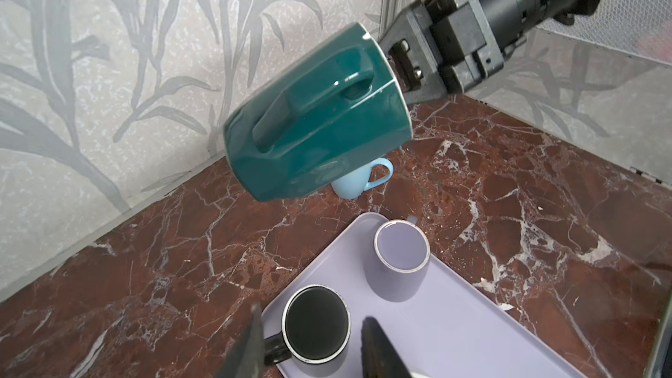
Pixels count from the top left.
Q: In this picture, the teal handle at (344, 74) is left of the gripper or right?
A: right
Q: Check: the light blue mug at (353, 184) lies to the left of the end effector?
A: no
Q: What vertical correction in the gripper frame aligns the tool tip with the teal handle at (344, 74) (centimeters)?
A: 6.4 cm up
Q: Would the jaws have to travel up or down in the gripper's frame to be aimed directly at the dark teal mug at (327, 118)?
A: up
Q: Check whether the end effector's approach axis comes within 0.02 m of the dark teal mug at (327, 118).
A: no
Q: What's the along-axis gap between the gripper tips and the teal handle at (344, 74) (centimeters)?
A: ~8.0 cm
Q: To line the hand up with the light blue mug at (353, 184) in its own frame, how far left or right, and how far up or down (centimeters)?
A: 7.1 cm to the right / 16.3 cm down
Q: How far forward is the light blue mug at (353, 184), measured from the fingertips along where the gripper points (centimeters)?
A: ~37.8 cm
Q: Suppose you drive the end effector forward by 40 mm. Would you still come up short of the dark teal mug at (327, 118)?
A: yes
